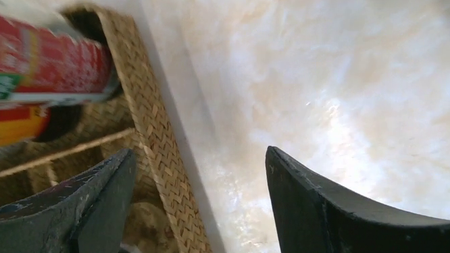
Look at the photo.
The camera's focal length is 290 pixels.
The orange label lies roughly 5.9in from the fingertips.
